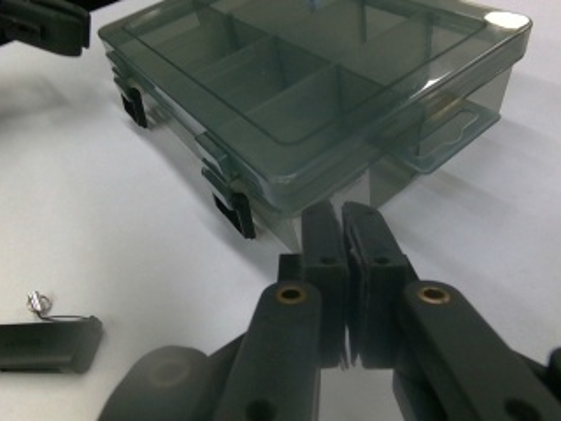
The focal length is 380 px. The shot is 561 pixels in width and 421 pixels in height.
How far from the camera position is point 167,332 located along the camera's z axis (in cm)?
14.4

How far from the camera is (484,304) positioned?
0.124 metres

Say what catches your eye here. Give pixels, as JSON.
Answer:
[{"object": "box", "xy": [302, 79]}]

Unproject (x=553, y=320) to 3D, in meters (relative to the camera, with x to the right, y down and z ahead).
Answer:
(0.087, 0.035, 0.115)

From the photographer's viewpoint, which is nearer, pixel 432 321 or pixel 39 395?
pixel 432 321

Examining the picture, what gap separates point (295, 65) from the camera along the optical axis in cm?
19.2

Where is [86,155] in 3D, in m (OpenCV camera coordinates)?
(-0.116, -0.033, 0.236)

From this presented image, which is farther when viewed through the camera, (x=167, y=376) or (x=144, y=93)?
(x=144, y=93)

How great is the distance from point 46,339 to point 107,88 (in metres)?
0.206

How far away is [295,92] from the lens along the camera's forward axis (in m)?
0.154

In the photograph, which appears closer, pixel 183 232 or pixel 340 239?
pixel 340 239

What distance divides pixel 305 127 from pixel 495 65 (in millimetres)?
84

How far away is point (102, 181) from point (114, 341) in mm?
101

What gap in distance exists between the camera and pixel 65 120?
0.270m

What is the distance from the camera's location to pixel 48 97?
0.989 ft

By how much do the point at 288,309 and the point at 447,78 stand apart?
0.375 feet

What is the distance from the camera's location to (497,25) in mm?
152

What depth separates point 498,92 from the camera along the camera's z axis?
0.165 metres
